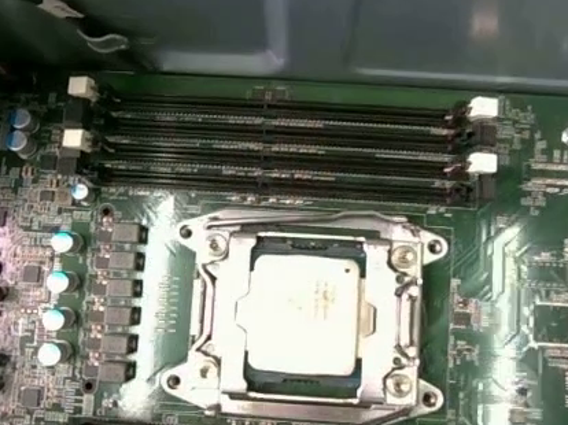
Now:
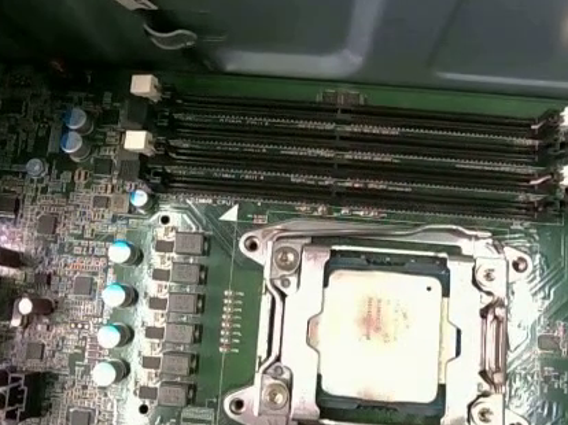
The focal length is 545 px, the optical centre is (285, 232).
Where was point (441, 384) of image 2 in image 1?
[358, 358]
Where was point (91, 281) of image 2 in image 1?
[39, 270]
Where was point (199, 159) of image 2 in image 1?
[137, 154]
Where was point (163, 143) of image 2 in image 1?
[101, 140]
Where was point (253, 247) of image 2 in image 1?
[187, 235]
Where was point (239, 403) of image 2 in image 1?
[176, 379]
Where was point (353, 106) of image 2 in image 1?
[279, 101]
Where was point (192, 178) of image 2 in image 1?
[131, 172]
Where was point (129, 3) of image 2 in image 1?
[57, 12]
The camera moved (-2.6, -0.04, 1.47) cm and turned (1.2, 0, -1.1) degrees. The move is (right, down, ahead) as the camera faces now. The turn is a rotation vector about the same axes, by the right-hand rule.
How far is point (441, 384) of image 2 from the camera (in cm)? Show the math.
Same point in image 1: (358, 358)
Lens distortion: small
Without the rotation = (358, 358) rotated by (-1.2, 0, 1.1) degrees = (356, 371)
Parallax in x = 356 - 441 = -85 px
Pixels from centre = 356 - 285 = 71 px
Depth = (focal length × move right - pixels from centre × move ahead) / parallax = (545 × (-2.6) - 71 × 1.47) / (-85) = (-1417 - 104.37) / (-85) = -1521.37 / (-85) = 17.9 cm
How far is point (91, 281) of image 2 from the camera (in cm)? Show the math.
Same point in image 1: (39, 270)
Lens distortion: small
Without the rotation = (39, 270) rotated by (-1.2, 0, 1.1) degrees = (38, 277)
Parallax in x = 38 - 91 = -53 px
Pixels from centre = 38 - 285 = -247 px
Depth = (focal length × move right - pixels from centre × move ahead) / parallax = (545 × (-2.6) - (-247) × 1.47) / (-53) = (-1417 - (-363.09)) / (-53) = -1053.91 / (-53) = 19.9 cm
